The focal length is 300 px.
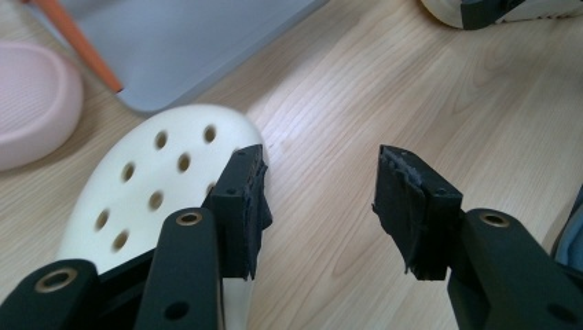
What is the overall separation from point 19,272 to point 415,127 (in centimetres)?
29.6

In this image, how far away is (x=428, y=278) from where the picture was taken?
0.082 metres

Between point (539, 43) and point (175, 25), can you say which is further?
point (539, 43)

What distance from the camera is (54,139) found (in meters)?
0.188

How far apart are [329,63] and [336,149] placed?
0.085 meters

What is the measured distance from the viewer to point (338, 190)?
0.225 metres

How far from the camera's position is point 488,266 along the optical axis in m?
0.058

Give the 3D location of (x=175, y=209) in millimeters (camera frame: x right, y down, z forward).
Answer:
(-52, 20, 132)

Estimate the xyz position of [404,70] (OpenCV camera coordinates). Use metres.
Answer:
(0.107, -0.090, 0.282)

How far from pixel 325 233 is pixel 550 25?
0.379 metres

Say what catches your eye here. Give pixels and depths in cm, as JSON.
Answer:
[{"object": "box", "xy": [193, 41], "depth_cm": 24.3}]

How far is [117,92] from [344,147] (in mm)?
173

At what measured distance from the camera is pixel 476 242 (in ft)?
0.212

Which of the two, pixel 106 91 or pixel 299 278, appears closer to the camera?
pixel 299 278

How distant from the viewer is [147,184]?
5.66 inches

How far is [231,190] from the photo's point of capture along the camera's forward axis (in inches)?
3.11

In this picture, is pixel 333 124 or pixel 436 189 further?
pixel 333 124

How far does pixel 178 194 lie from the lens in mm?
139
